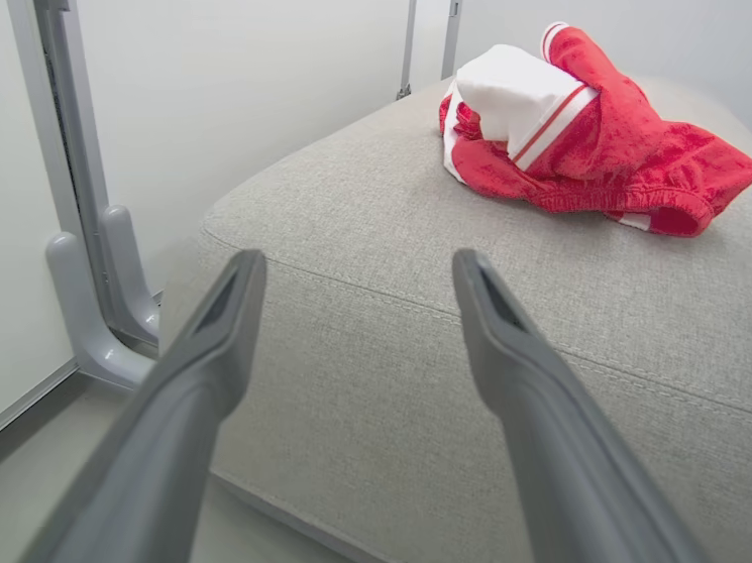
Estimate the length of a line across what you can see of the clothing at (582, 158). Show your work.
Physical size ≈ 10.1 cm
Opposite edges: (544, 209), (637, 85)
Size in the image = √((637 − 544)² + (209 − 85)²) = 155 px
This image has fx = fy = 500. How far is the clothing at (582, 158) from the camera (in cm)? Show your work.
Depth = focal length × physical size / size in the image = 500 × 10.1 / 155 = 32.6 cm
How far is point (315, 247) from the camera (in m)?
0.350
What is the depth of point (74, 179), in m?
0.554
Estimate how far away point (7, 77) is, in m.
0.448
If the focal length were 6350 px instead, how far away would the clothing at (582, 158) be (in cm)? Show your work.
Depth = focal length × physical size / size in the image = 6350 × 10.1 / 155 = 413.8 cm
